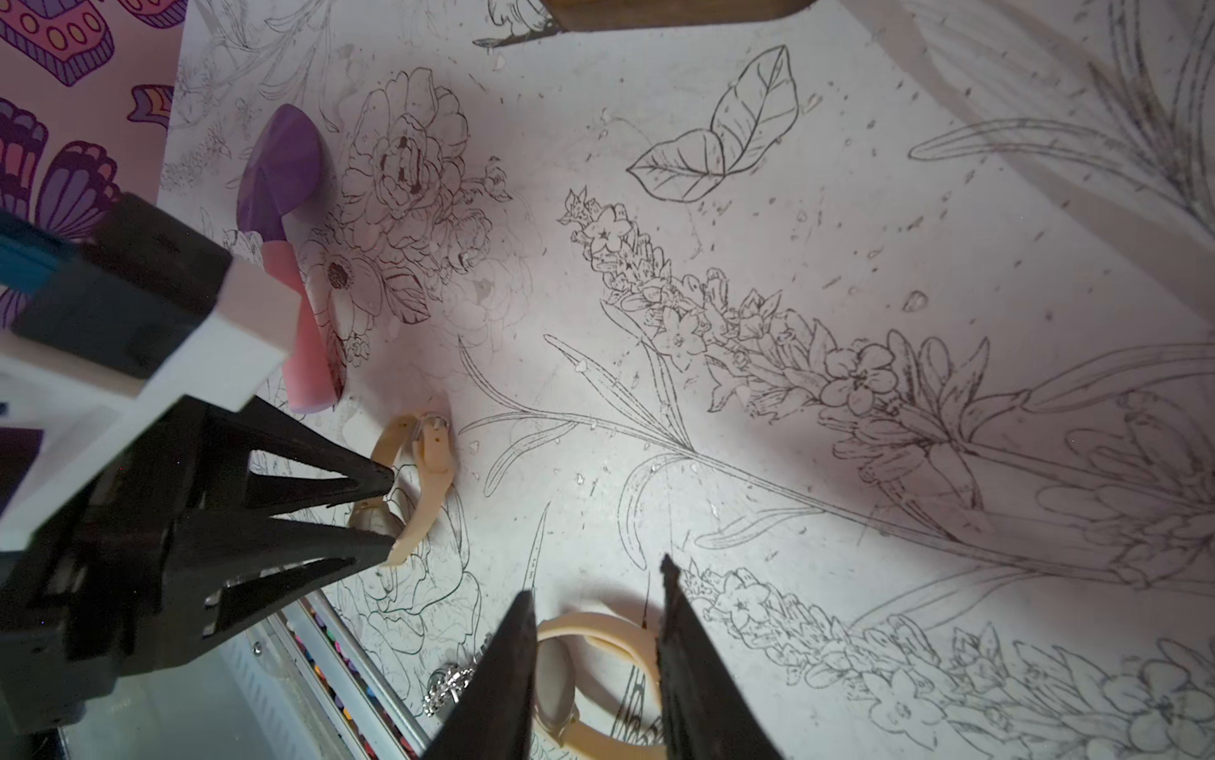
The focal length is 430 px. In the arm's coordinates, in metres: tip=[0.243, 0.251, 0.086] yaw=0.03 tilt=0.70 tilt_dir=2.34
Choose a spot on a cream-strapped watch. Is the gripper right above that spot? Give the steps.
Cream-strapped watch: pixel (609, 631)
Going straight down, the gripper lands at: (699, 520)
Gap right in the image ≈ -0.031 m
Gap up in the image ≈ -0.040 m
Image right, in the arm's axes = (cos(yaw), sin(yaw)) = (cos(0.03), sin(0.03)) = (1.000, 0.030)
Image up, in the arm's axes = (-sin(yaw), cos(yaw)) = (-0.030, 1.000)
Move = gap right × image right + gap up × image up = -0.031 × (1.000, 0.030) + (-0.040) × (-0.030, 1.000) = (-0.030, -0.041) m
Target = tip + move = (0.243, 0.251) + (-0.030, -0.041) = (0.213, 0.210) m
Length of the move = √((-0.030)² + (-0.041)²) = 0.051 m
Lined up (within 0.02 m)? 0.051 ≥ 0.02, so no
